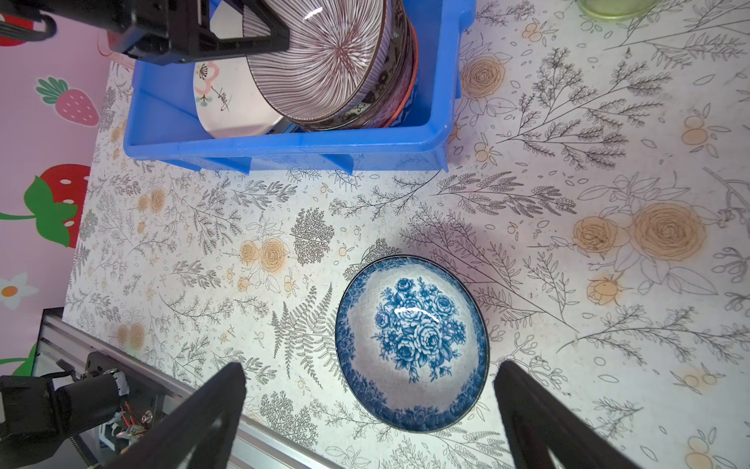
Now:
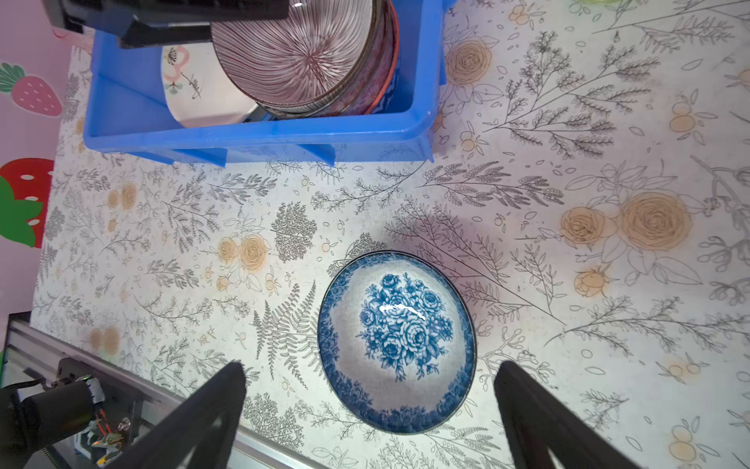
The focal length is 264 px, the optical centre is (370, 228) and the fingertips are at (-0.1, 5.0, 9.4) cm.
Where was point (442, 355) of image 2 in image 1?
[455, 358]
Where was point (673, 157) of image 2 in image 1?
[686, 169]
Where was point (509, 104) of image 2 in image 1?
[522, 116]
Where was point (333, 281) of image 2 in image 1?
[350, 283]
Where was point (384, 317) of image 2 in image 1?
[398, 320]
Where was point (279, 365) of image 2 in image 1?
[296, 364]
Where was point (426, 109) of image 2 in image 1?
[443, 123]
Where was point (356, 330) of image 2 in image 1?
[371, 331]
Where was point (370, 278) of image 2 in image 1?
[385, 281]
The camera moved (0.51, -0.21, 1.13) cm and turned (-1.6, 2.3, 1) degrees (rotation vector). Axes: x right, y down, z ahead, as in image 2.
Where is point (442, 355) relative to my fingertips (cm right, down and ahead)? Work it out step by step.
In image 1: (455, 358)
Lens distortion: small
Corrected for the turn = (455, 358) rotated by (1.6, -2.3, -1) degrees = (445, 346)
Shift in y = 346 - 355 = -9 px, too small to triangulate
Depth: about 20.7 cm
Right of the camera: about 5.6 cm
Down from the camera: about 9.3 cm
Offset = (right, down, depth) - fingertips = (5.6, 9.3, 20.7) - (-0.1, 5.0, 9.4) = (5.7, 4.3, 11.3) cm
Would closing now pinch that exact spot? no
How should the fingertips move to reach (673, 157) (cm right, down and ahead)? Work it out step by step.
In image 1: (686, 169)
Lens distortion: small
Corrected for the turn = (686, 169) rotated by (1.6, -2.3, -1) degrees = (662, 159)
Shift in x = 662 - 673 = -11 px
Pixels from centre = 662 - 370 = 292 px
Depth = (focal length * move right - pixels from centre * move ahead) / shift = (264 * 0.51 - 292 * 1.13) / (-11) = (134.64 - 329.96) / (-11) = -195.32 / (-11) = 17.8 cm
Right of the camera: about 20.5 cm
Down from the camera: about -4.5 cm
Offset = (right, down, depth) - fingertips = (20.5, -4.5, 17.8) - (-0.1, 5.0, 9.4) = (20.6, -9.5, 8.4) cm
Would closing now pinch that exact spot? no
